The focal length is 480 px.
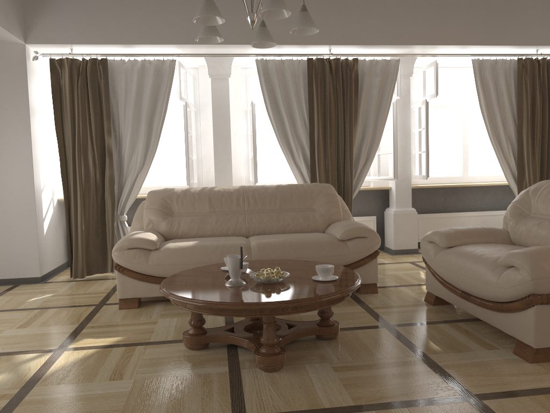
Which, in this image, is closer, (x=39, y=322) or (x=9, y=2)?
(x=39, y=322)

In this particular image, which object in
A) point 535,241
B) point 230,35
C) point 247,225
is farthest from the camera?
point 230,35

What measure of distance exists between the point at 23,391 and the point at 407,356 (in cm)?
192

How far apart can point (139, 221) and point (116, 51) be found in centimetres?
189

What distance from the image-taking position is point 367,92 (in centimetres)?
519

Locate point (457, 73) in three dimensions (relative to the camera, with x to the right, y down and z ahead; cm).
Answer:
(236, -171, 614)

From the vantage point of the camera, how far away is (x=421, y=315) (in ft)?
10.6

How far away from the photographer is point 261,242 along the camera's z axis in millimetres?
3783

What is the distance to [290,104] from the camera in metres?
5.10

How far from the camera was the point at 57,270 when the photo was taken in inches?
203

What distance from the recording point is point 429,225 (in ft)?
19.7

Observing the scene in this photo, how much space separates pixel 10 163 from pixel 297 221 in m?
2.82

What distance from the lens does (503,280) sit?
255 centimetres

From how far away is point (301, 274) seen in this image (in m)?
2.83

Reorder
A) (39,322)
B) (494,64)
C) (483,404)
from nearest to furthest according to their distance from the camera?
1. (483,404)
2. (39,322)
3. (494,64)

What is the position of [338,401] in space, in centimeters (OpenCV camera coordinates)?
(27, 85, 207)

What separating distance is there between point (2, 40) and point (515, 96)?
5.31m

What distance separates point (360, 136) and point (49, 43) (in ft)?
10.7

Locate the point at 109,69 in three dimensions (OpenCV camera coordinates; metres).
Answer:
(-1.67, -1.38, 4.81)

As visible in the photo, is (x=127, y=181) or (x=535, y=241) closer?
(x=535, y=241)

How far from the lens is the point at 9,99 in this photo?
14.9ft

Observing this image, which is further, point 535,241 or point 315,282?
point 535,241

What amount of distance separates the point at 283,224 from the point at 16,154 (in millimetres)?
2664
